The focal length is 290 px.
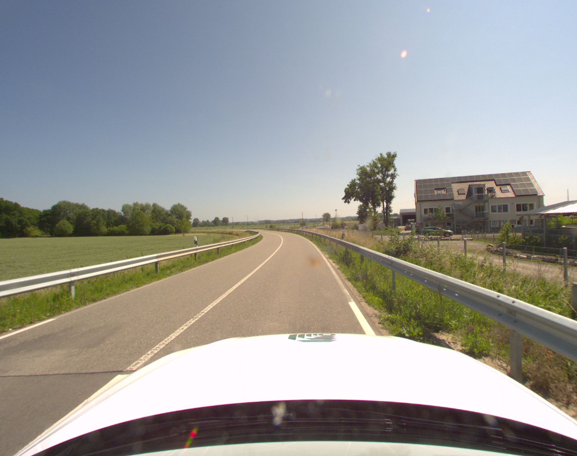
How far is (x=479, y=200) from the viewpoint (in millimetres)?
52353

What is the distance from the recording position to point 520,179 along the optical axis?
47.8 metres

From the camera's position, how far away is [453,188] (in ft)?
168

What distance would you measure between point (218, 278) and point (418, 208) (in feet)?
164

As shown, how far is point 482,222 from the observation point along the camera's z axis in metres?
50.5

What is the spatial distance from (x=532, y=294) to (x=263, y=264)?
9.44 metres

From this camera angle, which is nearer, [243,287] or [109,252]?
[243,287]

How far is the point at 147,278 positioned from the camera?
10.6 meters

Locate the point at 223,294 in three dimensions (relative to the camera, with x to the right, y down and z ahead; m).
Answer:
(-1.52, 1.57, 7.16)

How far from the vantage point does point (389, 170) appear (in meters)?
58.5

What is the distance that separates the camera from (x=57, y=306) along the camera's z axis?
21.2 feet

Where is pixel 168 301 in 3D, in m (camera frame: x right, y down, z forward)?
(-2.68, 1.64, 6.79)

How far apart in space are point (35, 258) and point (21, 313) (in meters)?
35.4

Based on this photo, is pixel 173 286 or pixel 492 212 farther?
pixel 492 212

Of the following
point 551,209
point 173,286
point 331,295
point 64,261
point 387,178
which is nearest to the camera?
point 331,295

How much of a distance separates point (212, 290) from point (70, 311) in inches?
113

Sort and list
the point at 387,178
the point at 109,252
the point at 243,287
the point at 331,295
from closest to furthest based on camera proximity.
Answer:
the point at 331,295, the point at 243,287, the point at 109,252, the point at 387,178

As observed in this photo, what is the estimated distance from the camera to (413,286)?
19.5 feet

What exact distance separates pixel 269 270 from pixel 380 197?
69.5m

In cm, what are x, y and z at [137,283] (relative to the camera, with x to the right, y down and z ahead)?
(-456, 167, 924)

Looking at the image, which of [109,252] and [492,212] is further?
[492,212]

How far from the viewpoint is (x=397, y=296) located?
5828 mm

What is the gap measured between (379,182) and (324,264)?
56102 mm
